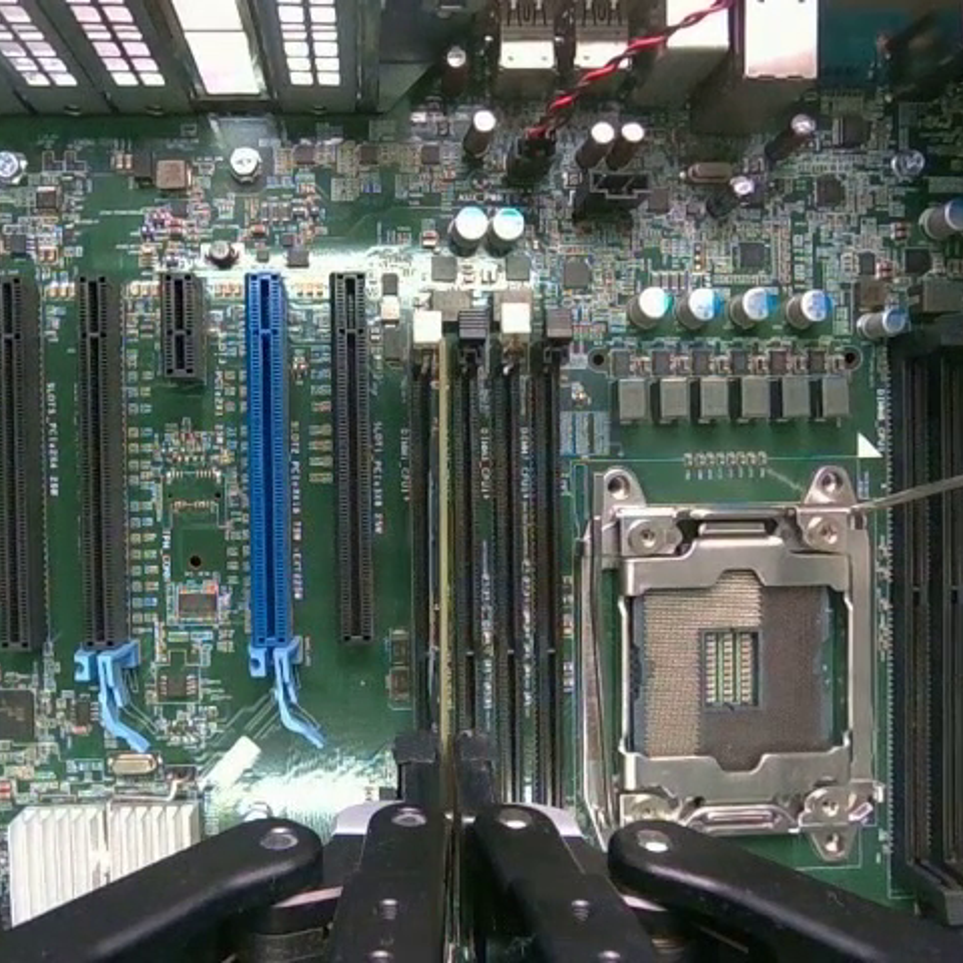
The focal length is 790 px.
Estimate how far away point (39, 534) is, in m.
0.196
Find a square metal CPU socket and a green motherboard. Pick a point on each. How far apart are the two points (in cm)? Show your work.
Square metal CPU socket: pixel (739, 643), depth ≈ 20.0 cm
Green motherboard: pixel (205, 502), depth ≈ 19.8 cm
Offset in the image plane ≈ 14.0 cm
Depth offset = 20.0 − 19.8 = 0.2 cm
Straight-line distance = √(offset in the image plane² + depth offset²) = √(14.0² + 0.2²) = 14.0 cm
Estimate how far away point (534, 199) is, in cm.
20.1
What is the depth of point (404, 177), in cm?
19.9
